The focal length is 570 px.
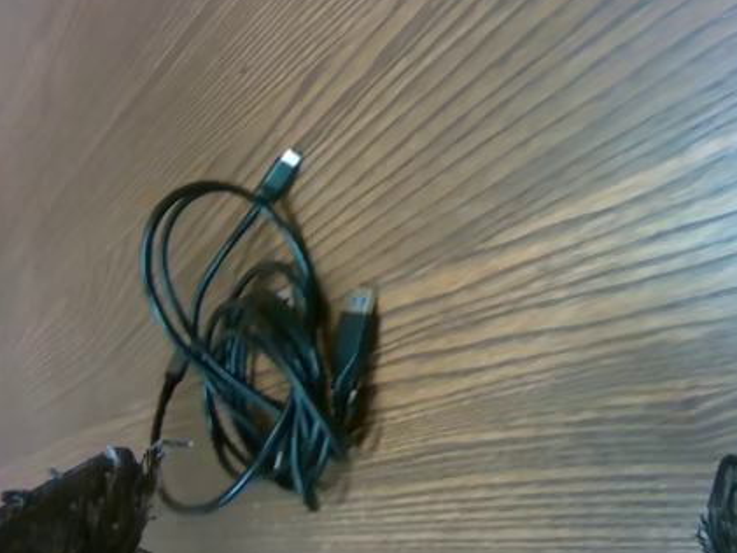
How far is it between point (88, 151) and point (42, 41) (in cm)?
16.0

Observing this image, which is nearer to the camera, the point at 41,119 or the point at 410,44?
the point at 410,44

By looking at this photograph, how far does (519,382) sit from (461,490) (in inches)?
2.19

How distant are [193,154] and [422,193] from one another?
194 mm

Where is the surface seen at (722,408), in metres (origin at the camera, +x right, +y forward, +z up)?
(0.107, 0.159, -0.040)

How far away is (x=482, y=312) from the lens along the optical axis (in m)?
0.22

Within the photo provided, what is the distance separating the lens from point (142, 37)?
1.394ft

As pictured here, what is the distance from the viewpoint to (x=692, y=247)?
0.16m

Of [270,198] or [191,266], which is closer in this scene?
[270,198]

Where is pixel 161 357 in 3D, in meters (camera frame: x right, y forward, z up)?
(-0.141, 0.414, -0.056)

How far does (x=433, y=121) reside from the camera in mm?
236

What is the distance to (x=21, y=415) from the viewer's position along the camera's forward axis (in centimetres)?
64.4

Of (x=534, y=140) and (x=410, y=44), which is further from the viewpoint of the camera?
(x=410, y=44)

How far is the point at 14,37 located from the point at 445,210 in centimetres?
54.4

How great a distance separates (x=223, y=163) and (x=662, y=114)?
0.26m

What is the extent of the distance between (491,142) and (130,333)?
335 millimetres

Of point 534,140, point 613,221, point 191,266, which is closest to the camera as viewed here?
point 613,221

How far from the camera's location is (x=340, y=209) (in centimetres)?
27.8

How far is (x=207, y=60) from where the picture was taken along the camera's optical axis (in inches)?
14.23

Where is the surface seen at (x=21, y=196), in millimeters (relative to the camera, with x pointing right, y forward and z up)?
(-352, 627, 82)

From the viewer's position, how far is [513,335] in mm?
211

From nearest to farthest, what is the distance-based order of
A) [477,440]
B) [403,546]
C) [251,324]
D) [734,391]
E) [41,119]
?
1. [734,391]
2. [477,440]
3. [403,546]
4. [251,324]
5. [41,119]

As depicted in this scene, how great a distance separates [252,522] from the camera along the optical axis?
0.34 metres
